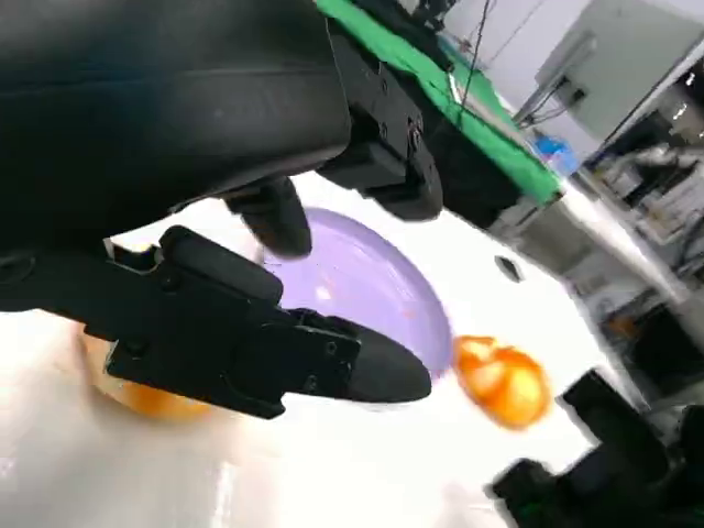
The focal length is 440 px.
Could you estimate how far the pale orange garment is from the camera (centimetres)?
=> Not in the image
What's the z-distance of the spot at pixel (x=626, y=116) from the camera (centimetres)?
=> 123.4
